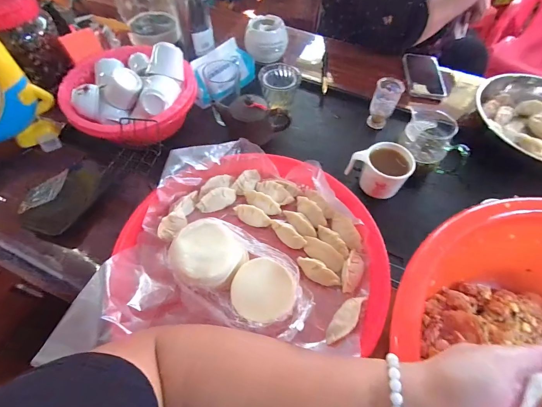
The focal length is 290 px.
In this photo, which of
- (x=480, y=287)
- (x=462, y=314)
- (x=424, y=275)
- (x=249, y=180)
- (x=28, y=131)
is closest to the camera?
(x=424, y=275)

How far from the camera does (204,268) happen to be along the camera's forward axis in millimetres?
341

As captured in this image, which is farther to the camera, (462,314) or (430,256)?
(462,314)

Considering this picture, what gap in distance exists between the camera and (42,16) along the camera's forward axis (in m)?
0.56

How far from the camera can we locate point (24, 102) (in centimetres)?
50.5

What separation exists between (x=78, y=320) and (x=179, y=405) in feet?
0.62

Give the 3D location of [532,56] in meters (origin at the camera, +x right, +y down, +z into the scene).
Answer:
(1.353, -0.756, 1.471)

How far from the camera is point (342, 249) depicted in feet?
1.35

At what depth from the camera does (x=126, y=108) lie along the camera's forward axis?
529mm

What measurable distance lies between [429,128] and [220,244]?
41.5 cm

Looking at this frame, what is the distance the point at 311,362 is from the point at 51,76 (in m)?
0.69

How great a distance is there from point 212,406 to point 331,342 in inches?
7.04

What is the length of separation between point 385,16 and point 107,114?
2.083ft

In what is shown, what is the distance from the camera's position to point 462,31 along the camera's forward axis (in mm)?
994

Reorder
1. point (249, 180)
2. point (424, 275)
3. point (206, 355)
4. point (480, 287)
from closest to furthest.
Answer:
point (206, 355) → point (424, 275) → point (480, 287) → point (249, 180)

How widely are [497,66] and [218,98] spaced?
1.77m

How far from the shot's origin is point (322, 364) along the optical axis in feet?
0.71

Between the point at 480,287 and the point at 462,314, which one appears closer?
the point at 462,314

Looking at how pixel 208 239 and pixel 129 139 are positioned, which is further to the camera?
pixel 129 139

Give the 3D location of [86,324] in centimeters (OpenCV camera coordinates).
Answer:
(-20.6, 13.5, 33.0)

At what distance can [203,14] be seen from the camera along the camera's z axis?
624 millimetres

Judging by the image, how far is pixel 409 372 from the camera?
0.650 ft

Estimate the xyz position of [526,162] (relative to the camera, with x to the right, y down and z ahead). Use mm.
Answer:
(523, -84, 582)
